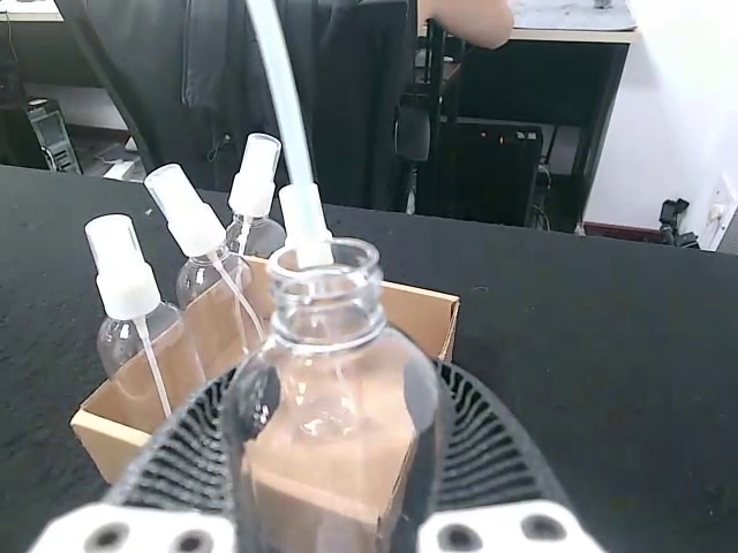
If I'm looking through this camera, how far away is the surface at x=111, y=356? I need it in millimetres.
About 229 millimetres.
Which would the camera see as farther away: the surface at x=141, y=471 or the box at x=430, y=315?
The box at x=430, y=315.
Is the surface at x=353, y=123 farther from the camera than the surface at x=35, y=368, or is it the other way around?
The surface at x=353, y=123.
